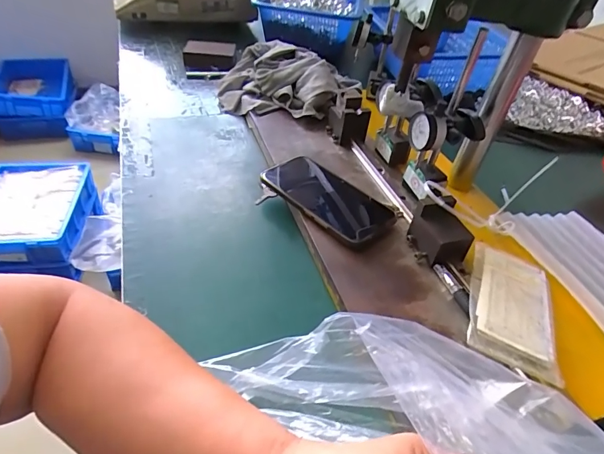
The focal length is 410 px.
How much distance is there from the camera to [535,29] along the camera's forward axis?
1.261ft

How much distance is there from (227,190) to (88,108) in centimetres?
184.4

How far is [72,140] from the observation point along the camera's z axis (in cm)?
199.0

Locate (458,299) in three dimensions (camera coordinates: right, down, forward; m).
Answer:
(0.146, 0.068, 0.383)

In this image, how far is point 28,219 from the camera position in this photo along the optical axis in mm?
1362

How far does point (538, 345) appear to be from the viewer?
332 millimetres

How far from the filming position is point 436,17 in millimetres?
344

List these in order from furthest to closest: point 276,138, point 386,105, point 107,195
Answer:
point 107,195, point 276,138, point 386,105

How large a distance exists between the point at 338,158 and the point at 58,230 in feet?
3.660

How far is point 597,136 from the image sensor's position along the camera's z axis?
0.700 meters

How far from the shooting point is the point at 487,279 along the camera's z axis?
390 millimetres

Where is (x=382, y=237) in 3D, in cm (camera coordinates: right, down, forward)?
(8.8, 1.1, 44.4)

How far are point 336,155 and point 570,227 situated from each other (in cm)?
30.7

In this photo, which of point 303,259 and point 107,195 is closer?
point 303,259

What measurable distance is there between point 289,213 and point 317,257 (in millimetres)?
82

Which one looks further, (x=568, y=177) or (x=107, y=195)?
(x=107, y=195)

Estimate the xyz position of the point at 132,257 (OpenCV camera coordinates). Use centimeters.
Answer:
(-17.4, 3.1, 42.1)

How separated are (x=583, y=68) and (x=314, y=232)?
70.4 centimetres

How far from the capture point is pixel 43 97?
80.95 inches

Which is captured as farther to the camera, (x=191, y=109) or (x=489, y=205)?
(x=191, y=109)

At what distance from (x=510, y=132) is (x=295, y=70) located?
36.0 centimetres

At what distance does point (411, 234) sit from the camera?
0.441m

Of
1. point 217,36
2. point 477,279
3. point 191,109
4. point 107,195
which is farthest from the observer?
point 107,195
